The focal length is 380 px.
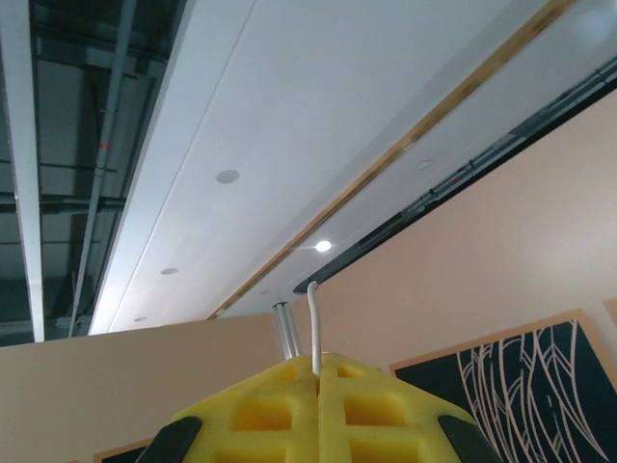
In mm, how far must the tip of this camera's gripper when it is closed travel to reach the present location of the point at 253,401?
26

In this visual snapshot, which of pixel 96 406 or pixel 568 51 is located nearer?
pixel 96 406

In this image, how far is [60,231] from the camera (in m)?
3.58

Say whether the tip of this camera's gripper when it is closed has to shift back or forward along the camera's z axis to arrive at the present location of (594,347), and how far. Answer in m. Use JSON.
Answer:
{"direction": "forward", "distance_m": 0.326}

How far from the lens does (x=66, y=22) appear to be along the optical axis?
5.456ft

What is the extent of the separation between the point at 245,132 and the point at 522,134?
7.367 ft

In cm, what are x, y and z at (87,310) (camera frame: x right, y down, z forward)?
(-238.5, 80.4, 407.6)

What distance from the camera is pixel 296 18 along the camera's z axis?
1.48 meters

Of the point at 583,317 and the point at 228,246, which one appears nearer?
the point at 583,317

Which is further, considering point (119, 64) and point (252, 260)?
point (252, 260)

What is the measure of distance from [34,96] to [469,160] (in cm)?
296.0

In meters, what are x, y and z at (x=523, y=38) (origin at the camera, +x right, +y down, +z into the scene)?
(1.088, -0.995, 1.900)

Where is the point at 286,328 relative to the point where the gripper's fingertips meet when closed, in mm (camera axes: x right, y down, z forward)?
(-52, 183, 799)

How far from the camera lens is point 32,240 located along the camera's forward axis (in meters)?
2.19

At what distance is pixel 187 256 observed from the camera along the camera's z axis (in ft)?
10.32

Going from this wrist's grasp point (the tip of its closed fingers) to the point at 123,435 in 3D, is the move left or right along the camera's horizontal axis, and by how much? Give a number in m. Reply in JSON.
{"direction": "left", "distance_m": 0.323}

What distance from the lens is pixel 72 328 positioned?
13.495 ft

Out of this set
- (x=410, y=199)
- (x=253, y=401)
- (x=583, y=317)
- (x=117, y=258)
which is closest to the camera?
(x=253, y=401)

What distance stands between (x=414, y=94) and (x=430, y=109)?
0.24 metres

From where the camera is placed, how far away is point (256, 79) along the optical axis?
1.70 meters

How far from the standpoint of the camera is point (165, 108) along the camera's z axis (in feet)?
5.57

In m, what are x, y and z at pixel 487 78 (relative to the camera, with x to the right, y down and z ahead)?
(0.978, -0.857, 2.063)

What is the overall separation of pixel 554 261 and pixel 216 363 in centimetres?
64.3

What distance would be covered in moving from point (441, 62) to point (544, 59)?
28.88 inches

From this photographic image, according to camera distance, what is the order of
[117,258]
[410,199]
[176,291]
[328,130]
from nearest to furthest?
[328,130]
[117,258]
[410,199]
[176,291]

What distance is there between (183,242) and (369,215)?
1646mm

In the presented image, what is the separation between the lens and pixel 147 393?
0.70 meters
